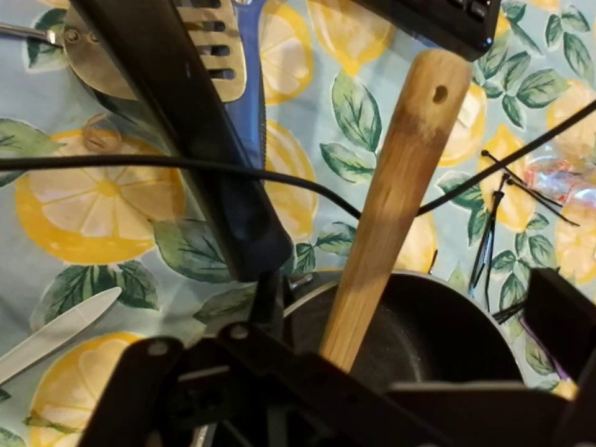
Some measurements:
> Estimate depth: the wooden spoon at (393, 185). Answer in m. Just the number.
0.166
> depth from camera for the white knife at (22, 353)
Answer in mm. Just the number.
224
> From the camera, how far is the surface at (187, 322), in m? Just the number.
0.258
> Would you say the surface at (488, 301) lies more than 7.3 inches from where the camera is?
Yes.
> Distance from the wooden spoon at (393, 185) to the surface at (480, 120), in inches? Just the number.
9.2
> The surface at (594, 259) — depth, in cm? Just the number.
40.5
